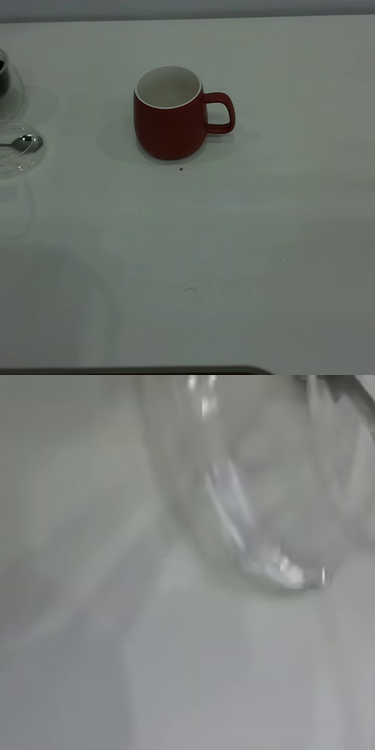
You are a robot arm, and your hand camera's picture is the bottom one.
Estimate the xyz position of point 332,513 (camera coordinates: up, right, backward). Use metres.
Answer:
(0.011, 0.032, -0.228)

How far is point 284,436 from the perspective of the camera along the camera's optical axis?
0.673 feet

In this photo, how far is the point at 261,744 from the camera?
209 millimetres

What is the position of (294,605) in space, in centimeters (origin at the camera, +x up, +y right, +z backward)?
(-0.9, 2.3, -21.8)

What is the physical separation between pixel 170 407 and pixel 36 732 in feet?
0.20

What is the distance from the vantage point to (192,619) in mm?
183

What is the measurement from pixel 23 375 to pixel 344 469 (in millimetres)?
110

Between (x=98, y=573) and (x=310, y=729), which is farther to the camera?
(x=310, y=729)

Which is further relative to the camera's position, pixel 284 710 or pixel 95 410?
pixel 284 710

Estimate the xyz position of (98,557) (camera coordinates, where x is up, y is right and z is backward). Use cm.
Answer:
(0.1, -1.4, -15.7)

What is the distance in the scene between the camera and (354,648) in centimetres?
24.8

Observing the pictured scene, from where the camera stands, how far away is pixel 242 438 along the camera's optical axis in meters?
0.19

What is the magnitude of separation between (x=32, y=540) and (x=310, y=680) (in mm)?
102

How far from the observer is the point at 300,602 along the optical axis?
0.22 metres

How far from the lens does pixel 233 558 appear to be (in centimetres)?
19.4

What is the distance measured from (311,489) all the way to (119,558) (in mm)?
70

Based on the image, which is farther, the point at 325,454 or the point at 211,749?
the point at 325,454

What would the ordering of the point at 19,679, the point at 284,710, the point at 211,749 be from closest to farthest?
the point at 19,679, the point at 211,749, the point at 284,710

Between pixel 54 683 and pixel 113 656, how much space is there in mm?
15

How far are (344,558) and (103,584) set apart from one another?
0.309 feet

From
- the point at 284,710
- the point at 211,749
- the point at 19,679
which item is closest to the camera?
the point at 19,679

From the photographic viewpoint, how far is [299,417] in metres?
0.21

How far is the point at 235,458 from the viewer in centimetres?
19.0
